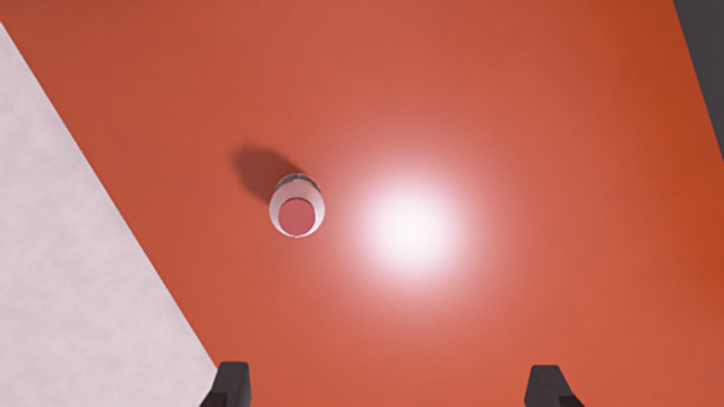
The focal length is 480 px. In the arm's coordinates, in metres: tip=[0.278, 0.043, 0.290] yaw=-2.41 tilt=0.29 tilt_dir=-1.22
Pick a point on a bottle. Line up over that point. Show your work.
Bottle: pixel (296, 205)
Spot straight below the gripper: (321, 184)
Gap right in the picture ≈ -0.024 m
Gap up in the picture ≈ -0.003 m
Picture right, in the arm's axes = (cos(yaw), sin(yaw)) = (cos(-2.41), sin(-2.41)) = (-0.744, -0.668)
Picture up, in the arm's axes = (-sin(yaw), cos(yaw)) = (0.668, -0.744)
Move = gap right · picture right + gap up · picture up = -0.024 · (-0.744, -0.668) + (-0.003) · (0.668, -0.744) = (0.016, 0.018) m
Goal = tip + move = (0.278, 0.043) + (0.016, 0.018) = (0.294, 0.061) m
Length of the move = √(0.016² + 0.018²) = 0.024 m
Lined up before the move (within 0.02 m)? 0.024 ≥ 0.02, so no
